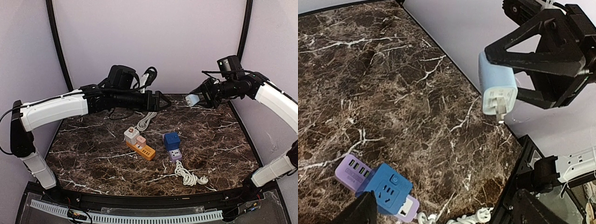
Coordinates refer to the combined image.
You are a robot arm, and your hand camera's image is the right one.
1. Would moving the gripper 4 cm in its pointing direction leave it still before the plug at (497, 83)?
Yes.
2. Compute the up-down displacement of the plug at (497, 83) from the gripper's pointing axis in the gripper frame.
3.8 cm up.
3. Which way to the plug at (497, 83) from the tool tip, left or right?
Right.
